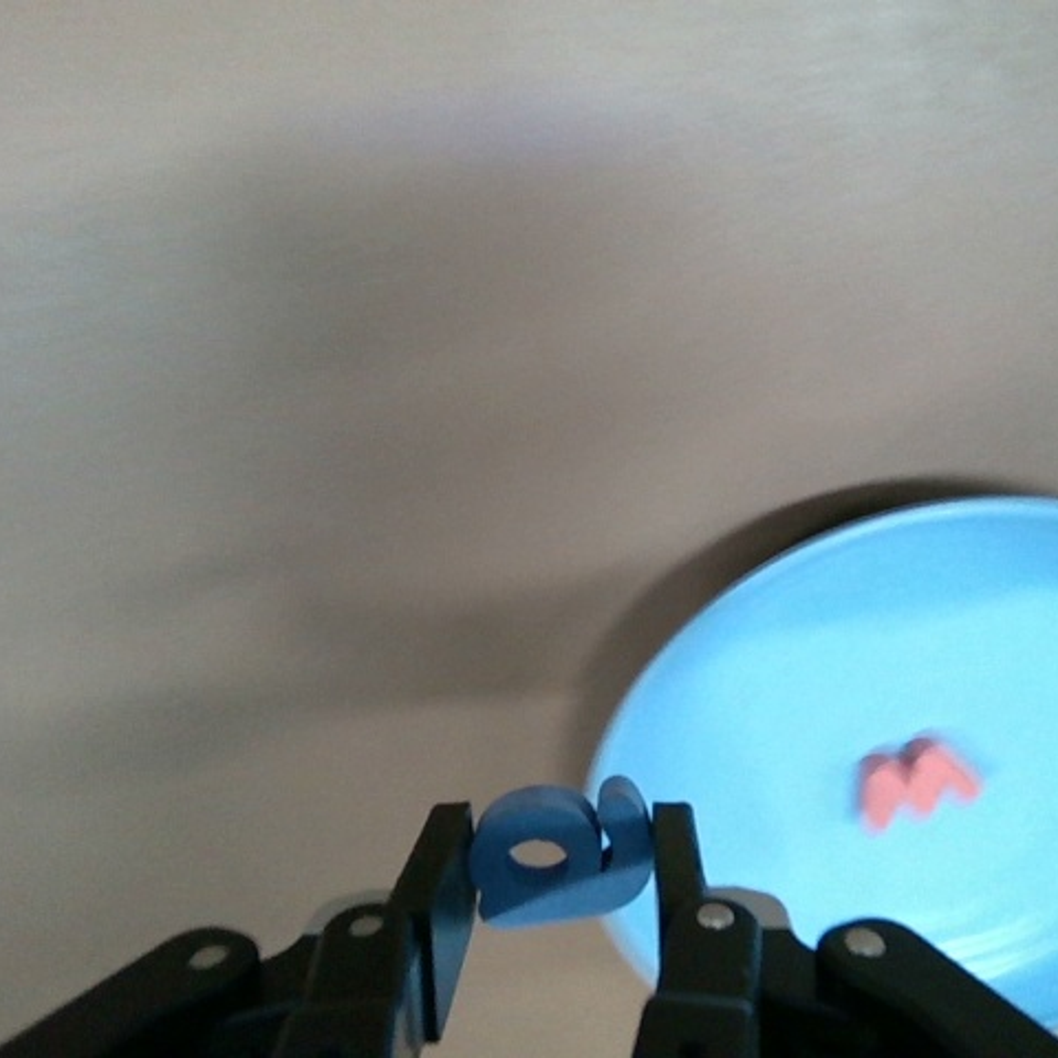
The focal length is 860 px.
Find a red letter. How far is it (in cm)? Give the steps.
Position in the image: (918, 781)
Opposite edges: (858, 799), (964, 762)
Size in pixels = √((964 − 858)² + (799 − 762)²) = 112 px
Physical size ≈ 3.2 cm
Depth = focal length × physical size ÷ size in pixels = 860 × 3.2 ÷ 112 = 24.6 cm
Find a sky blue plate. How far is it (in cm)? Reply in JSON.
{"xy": [1056, 638], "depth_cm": 23.4}
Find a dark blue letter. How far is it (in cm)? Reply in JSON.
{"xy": [545, 854], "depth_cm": 15.8}
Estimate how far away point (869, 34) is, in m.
0.18
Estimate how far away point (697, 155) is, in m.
0.19
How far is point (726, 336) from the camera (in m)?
0.20
